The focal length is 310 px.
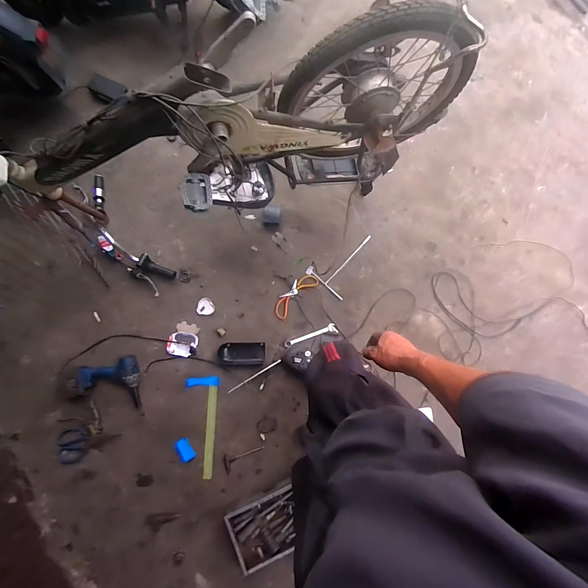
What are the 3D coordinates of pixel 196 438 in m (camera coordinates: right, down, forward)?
(-0.399, 0.591, 1.282)

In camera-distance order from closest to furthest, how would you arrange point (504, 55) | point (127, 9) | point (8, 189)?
point (8, 189) < point (127, 9) < point (504, 55)

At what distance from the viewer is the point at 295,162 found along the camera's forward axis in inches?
42.96

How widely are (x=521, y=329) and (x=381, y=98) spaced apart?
1.13 m

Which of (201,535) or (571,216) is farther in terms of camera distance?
(571,216)

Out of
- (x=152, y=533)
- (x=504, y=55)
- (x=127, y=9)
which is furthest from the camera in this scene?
(x=504, y=55)

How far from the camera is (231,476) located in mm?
1225

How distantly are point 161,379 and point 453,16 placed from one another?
1415 mm

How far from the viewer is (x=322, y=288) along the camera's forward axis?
138.7 cm

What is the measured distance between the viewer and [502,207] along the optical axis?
1420 mm

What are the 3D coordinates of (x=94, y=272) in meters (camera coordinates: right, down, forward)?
(-0.833, -0.090, 1.311)

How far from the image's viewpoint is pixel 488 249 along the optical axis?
137.6 centimetres

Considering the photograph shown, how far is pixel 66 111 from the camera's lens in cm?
136.7

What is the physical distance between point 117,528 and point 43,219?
3.860 feet

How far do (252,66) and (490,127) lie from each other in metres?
1.19

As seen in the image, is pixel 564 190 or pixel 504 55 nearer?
pixel 564 190

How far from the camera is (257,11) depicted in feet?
2.07

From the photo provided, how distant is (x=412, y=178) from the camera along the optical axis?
1.42m

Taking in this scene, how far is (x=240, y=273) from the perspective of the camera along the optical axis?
1394 millimetres

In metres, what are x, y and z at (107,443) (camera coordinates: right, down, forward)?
(-0.743, 0.596, 1.248)

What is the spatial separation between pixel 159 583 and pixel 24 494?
0.58 m

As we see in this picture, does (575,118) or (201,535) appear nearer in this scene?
(201,535)

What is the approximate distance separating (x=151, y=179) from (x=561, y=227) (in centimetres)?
188.7
